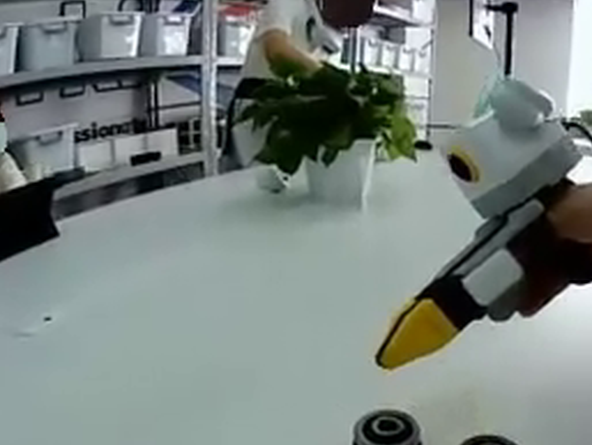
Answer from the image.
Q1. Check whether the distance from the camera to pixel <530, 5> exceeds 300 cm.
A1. yes

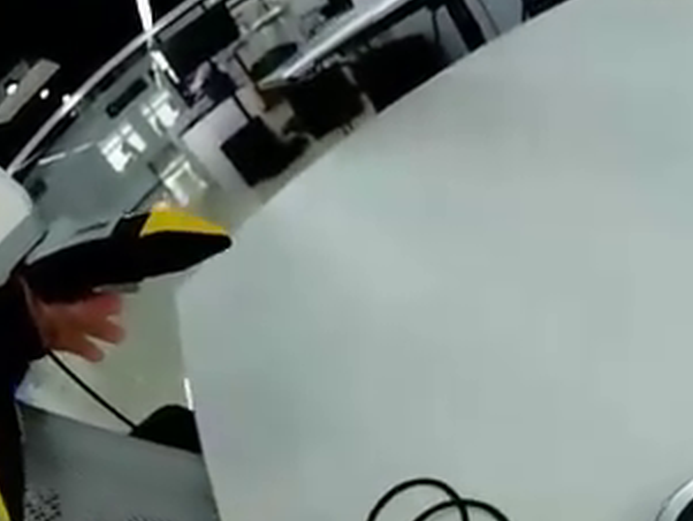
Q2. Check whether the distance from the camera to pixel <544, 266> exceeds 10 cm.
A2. yes

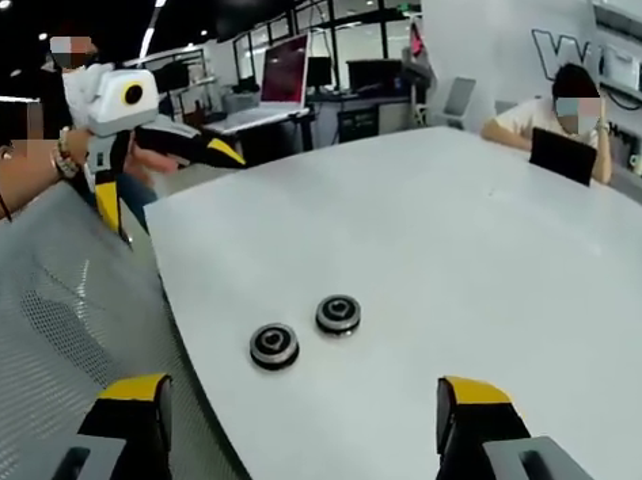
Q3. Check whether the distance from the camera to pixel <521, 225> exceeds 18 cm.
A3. yes

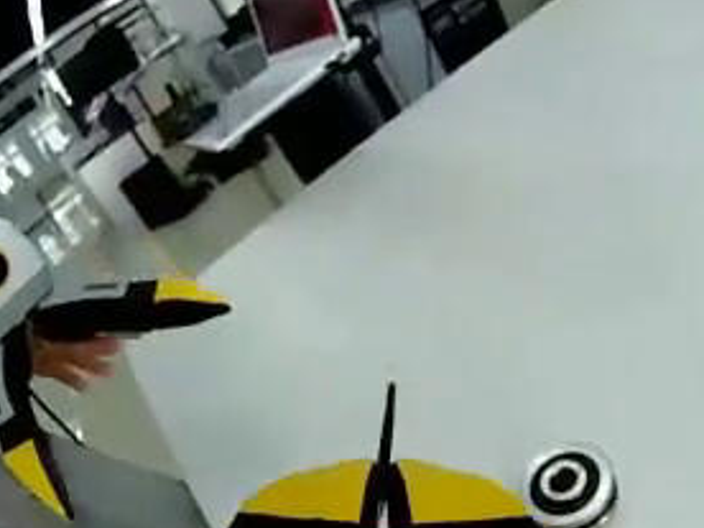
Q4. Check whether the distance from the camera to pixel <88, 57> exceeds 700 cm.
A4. no

